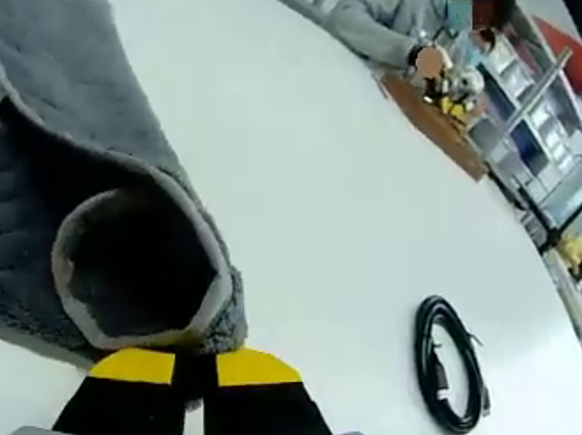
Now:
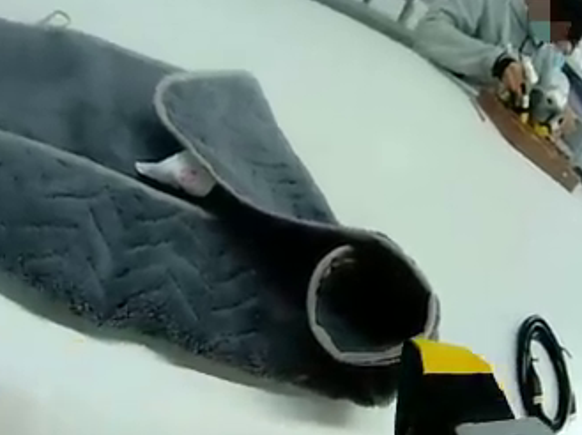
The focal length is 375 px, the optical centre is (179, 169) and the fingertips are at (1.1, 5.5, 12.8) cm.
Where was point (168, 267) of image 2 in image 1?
out of view
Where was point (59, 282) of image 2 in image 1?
out of view
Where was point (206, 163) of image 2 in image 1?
[0, 68]
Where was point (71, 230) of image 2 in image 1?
out of view
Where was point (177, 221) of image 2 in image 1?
out of view
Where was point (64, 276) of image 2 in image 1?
out of view
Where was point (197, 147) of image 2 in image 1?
[0, 53]
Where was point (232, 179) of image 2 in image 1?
[34, 88]
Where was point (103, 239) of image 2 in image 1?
out of view
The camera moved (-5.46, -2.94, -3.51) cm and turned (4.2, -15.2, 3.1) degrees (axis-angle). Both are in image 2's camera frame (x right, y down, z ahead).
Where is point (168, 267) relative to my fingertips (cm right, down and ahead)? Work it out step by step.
Same point in image 1: out of view, so can't triangulate
Depth by eye ~ 16.7 cm
Right of the camera = (x - centre x) * depth / focal length = (168 - 179) * 16.7 / 375 = -0.5 cm
Down from the camera = (y - centre y) * depth / focal length = (267 - 169) * 16.7 / 375 = 4.4 cm
Offset = (right, down, depth) - fingertips = (-0.5, 4.4, 16.7) - (1.1, 5.5, 12.8) = (-1.6, -1.1, 3.9) cm
Between the fingers? no
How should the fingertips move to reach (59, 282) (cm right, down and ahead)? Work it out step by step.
Same point in image 1: out of view, so can't triangulate
Depth by eye ~ 15.0 cm
Right of the camera ~ -5.2 cm
Down from the camera ~ 4.8 cm
Offset = (right, down, depth) - fingertips = (-5.2, 4.8, 15.0) - (1.1, 5.5, 12.8) = (-6.3, -0.7, 2.2) cm
Between the fingers? no
